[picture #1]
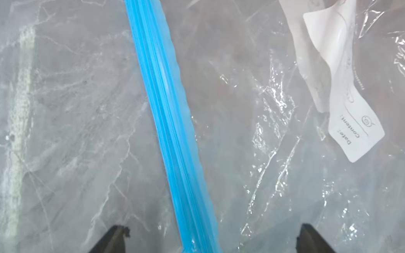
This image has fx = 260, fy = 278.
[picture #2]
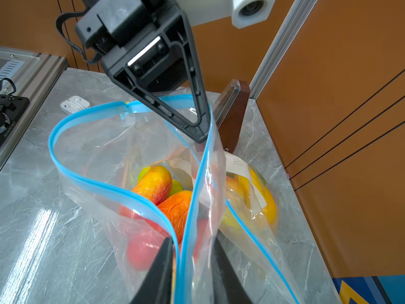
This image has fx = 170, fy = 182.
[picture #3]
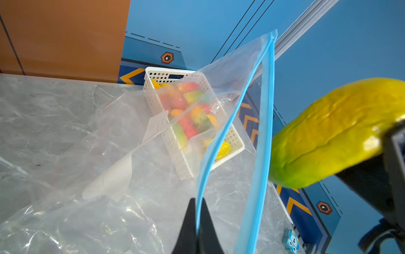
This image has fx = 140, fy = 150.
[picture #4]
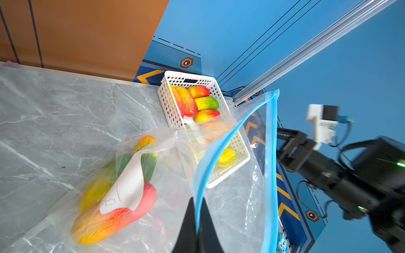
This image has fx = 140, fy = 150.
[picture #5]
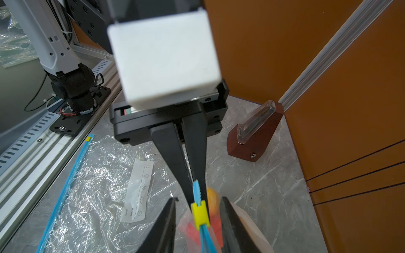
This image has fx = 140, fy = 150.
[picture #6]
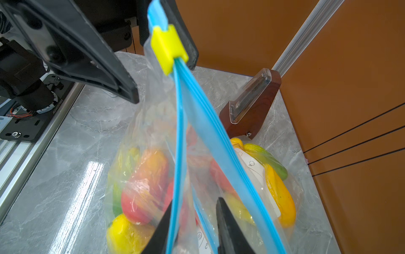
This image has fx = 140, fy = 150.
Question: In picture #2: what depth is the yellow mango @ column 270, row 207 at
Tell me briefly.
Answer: Roughly 35 cm.

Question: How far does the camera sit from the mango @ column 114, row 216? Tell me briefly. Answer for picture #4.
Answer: Estimated at 21 cm.

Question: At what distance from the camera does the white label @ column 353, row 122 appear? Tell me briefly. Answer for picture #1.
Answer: Roughly 24 cm from the viewpoint.

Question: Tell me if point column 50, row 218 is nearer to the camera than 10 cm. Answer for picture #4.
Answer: No.

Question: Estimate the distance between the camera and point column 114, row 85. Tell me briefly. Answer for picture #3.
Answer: I'd estimate 45 cm.

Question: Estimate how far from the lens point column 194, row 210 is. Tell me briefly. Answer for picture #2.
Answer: Maybe 9 cm.

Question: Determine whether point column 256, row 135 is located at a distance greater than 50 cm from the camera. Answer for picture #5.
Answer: No.

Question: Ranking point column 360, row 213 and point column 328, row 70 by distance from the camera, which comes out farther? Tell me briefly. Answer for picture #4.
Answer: Point column 328, row 70, I'd say.

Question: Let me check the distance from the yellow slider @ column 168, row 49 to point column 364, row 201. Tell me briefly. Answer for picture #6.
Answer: Best guess: 52 cm.

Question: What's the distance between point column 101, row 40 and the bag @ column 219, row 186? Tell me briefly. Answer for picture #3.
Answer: 51 cm

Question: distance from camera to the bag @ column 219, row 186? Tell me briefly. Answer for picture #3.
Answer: About 47 cm from the camera.

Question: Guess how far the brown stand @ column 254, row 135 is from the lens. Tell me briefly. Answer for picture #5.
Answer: Looks like 41 cm.

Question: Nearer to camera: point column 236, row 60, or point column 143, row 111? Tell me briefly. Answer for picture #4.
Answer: point column 143, row 111

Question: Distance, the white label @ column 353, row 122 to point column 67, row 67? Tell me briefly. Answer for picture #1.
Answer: Roughly 24 cm in a straight line.

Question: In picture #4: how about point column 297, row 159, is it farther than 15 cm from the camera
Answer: Yes.

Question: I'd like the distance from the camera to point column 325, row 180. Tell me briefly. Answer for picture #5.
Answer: It's 45 cm away.

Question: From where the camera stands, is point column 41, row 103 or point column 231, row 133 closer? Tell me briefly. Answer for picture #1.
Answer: Closer: point column 41, row 103

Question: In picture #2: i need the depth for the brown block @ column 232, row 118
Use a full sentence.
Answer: The camera is 41 cm from the brown block @ column 232, row 118.

